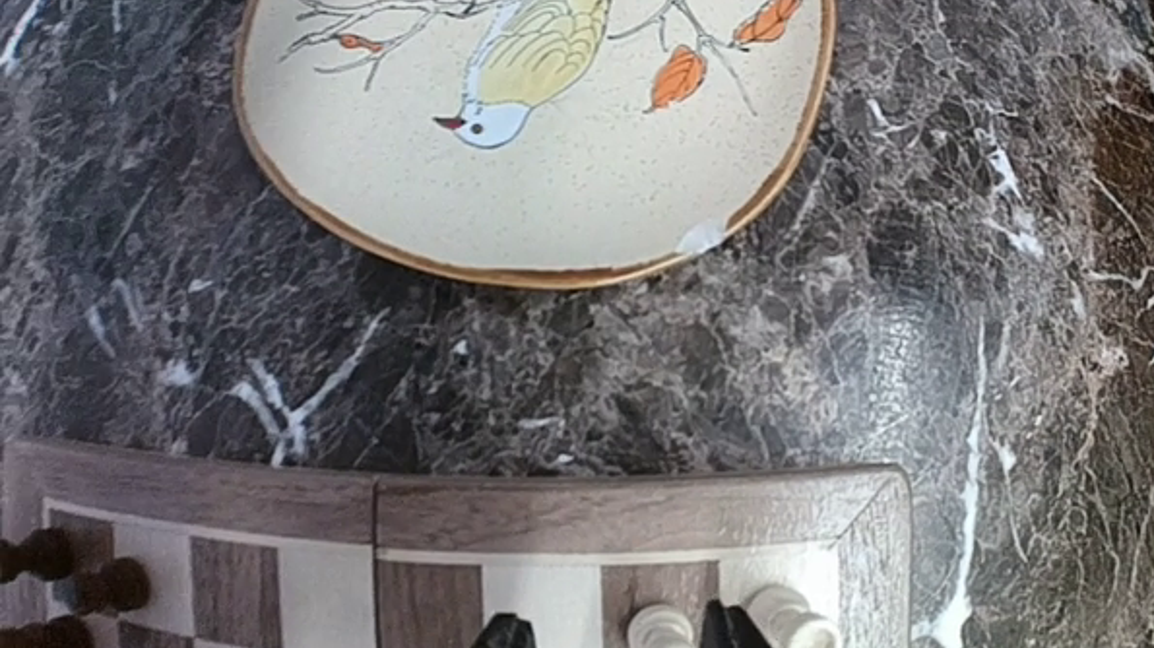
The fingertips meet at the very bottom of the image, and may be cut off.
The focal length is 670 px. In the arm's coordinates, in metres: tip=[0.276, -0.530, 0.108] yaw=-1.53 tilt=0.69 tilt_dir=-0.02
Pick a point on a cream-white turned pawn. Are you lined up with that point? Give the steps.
Cream-white turned pawn: pixel (662, 647)
Where the gripper would land, going straight down: (604, 574)
Offset right in the picture ≈ 0.014 m
Offset up in the picture ≈ -0.020 m
Picture right, in the arm's axes = (cos(yaw), sin(yaw)) = (cos(-1.53), sin(-1.53)) = (0.041, -0.999)
Picture up, in the arm's axes = (-sin(yaw), cos(yaw)) = (0.999, 0.041)
Move = offset right × picture right + offset up × picture up = 0.014 × (0.041, -0.999) + (-0.020) × (0.999, 0.041) = (-0.019, -0.015) m
New position = tip + move = (0.276, -0.530) + (-0.019, -0.015) = (0.257, -0.545) m
Distance to move = √((-0.019)² + (-0.015)²) = 0.024 m
Lined up (within 0.02 m)? 0.024 ≥ 0.02, so no
